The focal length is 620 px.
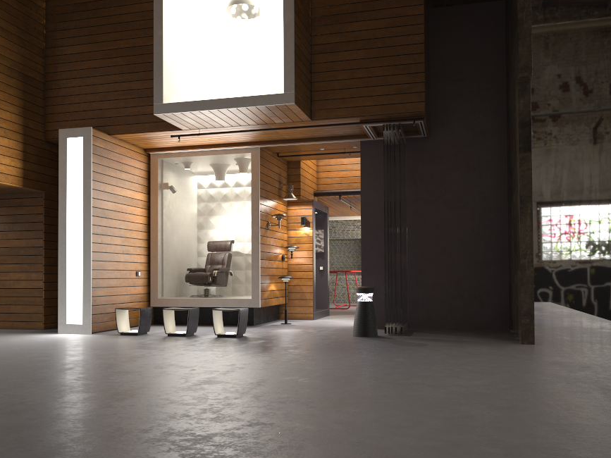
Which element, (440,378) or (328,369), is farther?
(328,369)

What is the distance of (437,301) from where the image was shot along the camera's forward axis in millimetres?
9764

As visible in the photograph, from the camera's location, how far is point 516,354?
21.5 ft

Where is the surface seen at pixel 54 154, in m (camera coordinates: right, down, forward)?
(-4.15, -1.23, 10.32)

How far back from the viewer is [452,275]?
975 centimetres

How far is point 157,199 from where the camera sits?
1092 centimetres

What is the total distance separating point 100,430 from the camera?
3.35m

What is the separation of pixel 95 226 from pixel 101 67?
2588 millimetres

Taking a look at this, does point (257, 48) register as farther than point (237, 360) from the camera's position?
Yes

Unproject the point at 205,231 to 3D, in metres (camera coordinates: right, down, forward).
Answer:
(-2.00, 0.05, 12.47)

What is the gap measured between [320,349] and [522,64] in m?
4.16

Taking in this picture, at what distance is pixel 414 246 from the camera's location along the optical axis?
992cm

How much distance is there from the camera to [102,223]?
31.2 feet

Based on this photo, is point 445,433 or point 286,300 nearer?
point 445,433

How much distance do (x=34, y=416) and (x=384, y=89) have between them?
21.5ft

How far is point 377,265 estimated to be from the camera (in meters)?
10.0

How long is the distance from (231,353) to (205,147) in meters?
4.80

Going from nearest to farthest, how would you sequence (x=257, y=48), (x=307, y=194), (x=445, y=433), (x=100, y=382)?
(x=445, y=433), (x=100, y=382), (x=257, y=48), (x=307, y=194)

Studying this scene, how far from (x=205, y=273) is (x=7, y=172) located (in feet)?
12.1

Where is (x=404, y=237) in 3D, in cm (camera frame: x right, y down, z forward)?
(146, 12, 927)

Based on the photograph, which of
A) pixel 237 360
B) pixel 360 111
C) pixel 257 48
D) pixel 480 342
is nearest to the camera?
pixel 237 360

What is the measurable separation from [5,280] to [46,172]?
1.90 m

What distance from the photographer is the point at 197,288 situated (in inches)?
488
